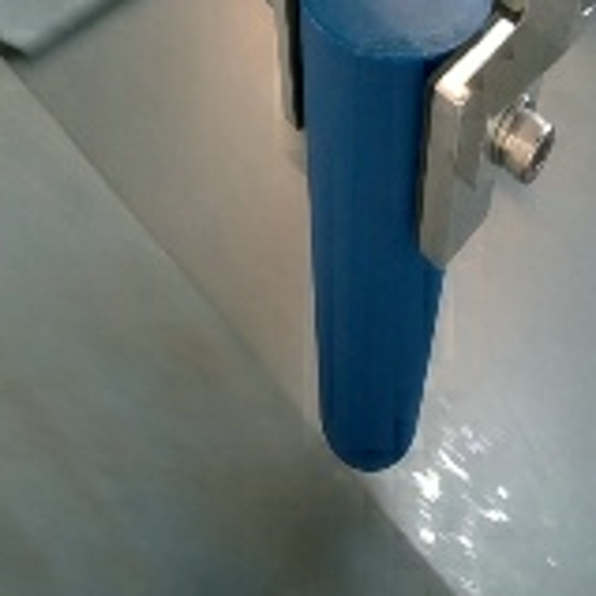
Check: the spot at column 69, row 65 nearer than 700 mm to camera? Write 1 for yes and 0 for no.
1
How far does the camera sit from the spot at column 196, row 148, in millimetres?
~384 mm.
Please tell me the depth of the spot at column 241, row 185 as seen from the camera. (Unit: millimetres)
~369 mm.
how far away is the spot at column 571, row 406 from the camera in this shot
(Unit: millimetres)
~297 mm.
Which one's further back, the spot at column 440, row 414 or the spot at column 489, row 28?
The spot at column 440, row 414.
